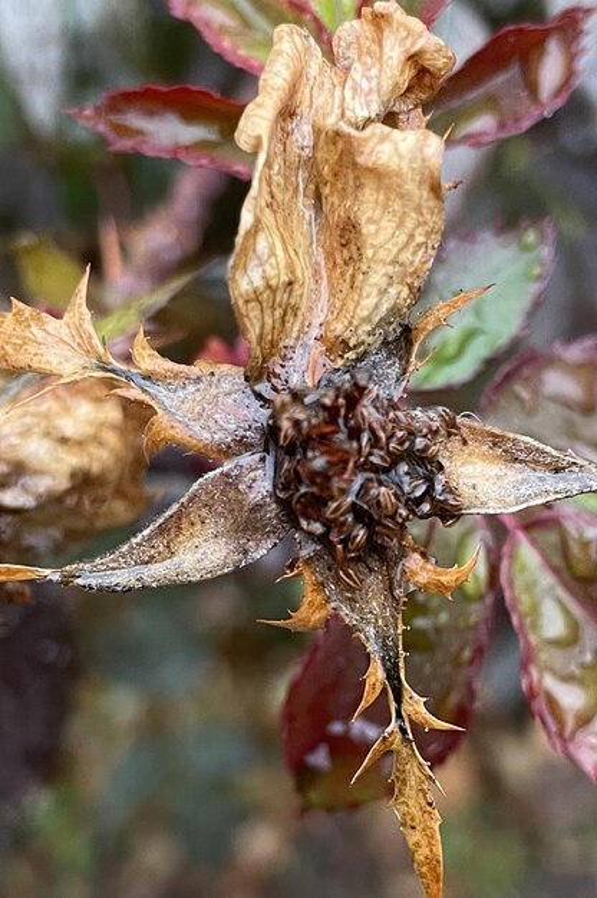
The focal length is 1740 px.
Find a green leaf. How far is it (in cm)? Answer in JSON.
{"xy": [490, 310], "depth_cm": 13.9}
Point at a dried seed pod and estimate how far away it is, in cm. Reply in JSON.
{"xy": [359, 464], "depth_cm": 11.0}
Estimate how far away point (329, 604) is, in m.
0.111
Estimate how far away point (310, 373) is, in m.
0.113
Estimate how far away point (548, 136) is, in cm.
17.3
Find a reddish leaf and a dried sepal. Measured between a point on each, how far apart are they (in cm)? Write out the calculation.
Reddish leaf: pixel (428, 674), depth ≈ 13.1 cm
Dried sepal: pixel (194, 403), depth ≈ 11.0 cm
Gap in the image plane ≈ 2.6 cm
Depth gap = 13.1 − 11.0 = 2.1 cm
Total distance = √(gap in the image plane² + depth gap²) = √(2.6² + 2.1²) = 3.3 cm
